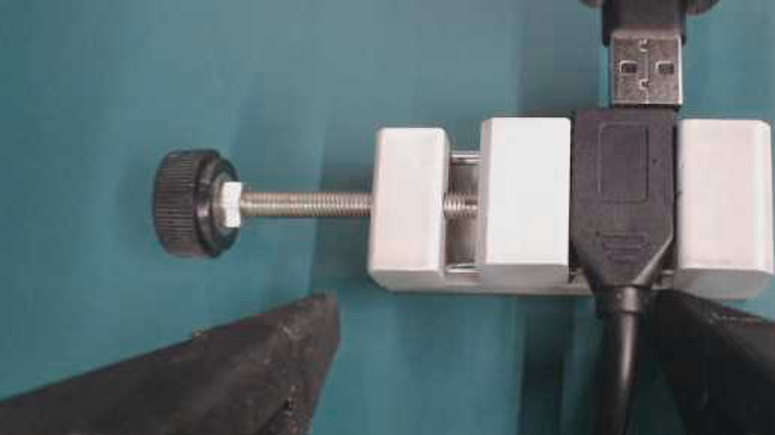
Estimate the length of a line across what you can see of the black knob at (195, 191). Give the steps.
True span ≈ 1.7 cm
Opposite edges: (195, 151), (195, 256)
Span in the image = 256 − 151 = 105 px
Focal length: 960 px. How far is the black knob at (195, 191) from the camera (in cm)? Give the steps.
Distance = focal length × true span / span in the image = 960 × 1.7 / 105 = 15.5 cm
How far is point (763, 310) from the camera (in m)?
0.165
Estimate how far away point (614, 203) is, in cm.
14.6
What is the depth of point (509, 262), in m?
0.145
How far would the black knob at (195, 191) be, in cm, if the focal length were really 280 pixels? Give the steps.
Distance = focal length × true span / span in the image = 280 × 1.7 / 105 = 4.5 cm
